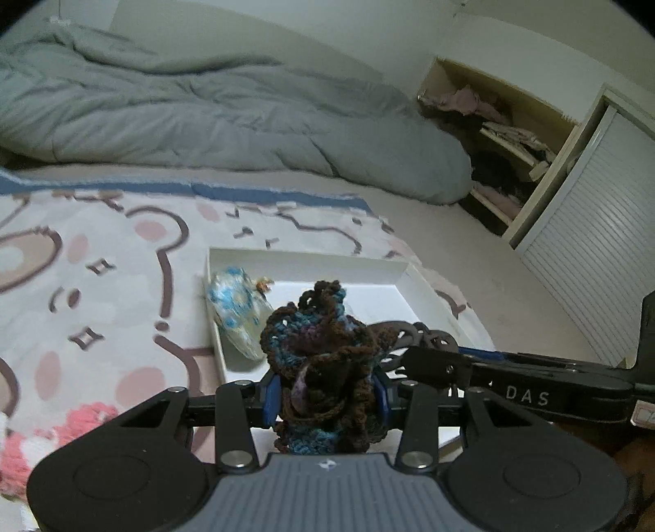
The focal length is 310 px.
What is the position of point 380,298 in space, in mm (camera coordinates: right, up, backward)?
(83, 1, -457)

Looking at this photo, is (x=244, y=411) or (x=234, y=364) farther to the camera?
(x=234, y=364)

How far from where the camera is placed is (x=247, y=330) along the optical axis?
0.845 feet

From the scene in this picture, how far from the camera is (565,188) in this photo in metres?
0.833

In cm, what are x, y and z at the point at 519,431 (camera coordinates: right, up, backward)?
(5.0, -3.4, -6.2)

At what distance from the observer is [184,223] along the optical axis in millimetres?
388

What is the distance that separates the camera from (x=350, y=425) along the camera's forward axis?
11.3 centimetres

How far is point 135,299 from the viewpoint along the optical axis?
274 millimetres

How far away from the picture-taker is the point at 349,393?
0.387 feet

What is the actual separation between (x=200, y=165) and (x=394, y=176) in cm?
58.6

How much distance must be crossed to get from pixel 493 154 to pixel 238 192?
52.22 inches

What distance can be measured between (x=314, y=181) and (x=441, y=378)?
67.8cm

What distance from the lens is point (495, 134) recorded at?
101.4 centimetres

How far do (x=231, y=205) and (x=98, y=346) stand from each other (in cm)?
31.9

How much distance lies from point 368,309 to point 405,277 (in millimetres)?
104

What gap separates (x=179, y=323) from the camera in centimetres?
28.3

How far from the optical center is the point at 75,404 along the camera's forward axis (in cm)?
17.4

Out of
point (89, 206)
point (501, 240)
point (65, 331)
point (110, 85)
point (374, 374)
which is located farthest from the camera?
point (501, 240)

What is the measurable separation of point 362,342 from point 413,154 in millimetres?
1041

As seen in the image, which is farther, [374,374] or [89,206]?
[89,206]

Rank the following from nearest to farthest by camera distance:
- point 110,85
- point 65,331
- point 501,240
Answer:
point 65,331, point 110,85, point 501,240

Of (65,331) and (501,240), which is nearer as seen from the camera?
(65,331)

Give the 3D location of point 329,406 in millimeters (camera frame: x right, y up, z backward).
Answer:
(1, -43, -115)
